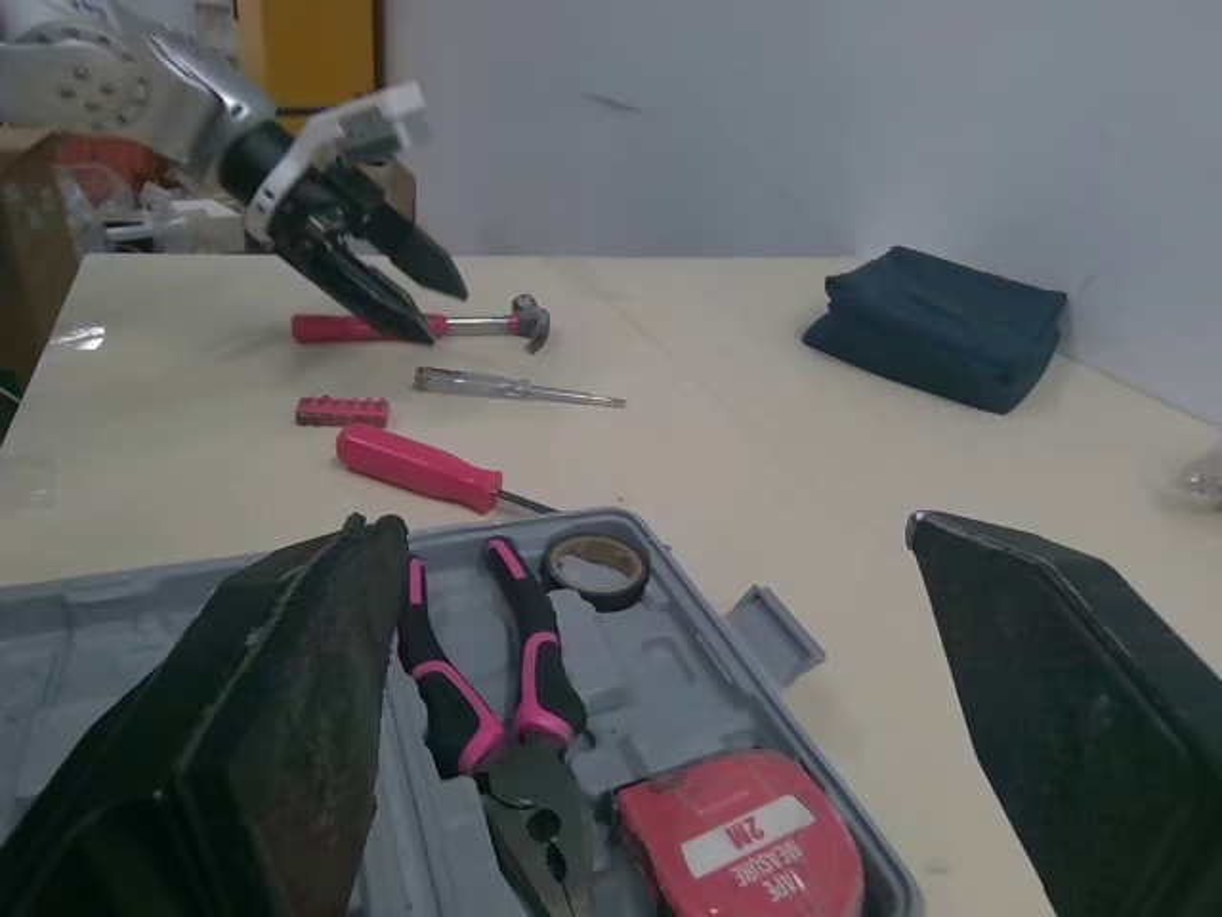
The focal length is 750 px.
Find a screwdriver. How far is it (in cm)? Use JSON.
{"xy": [388, 457], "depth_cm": 35.8}
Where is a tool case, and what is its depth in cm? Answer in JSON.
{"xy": [680, 682], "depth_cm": 26.0}
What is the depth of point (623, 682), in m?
0.256
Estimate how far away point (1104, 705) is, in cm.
6.3
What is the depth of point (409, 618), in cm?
25.8
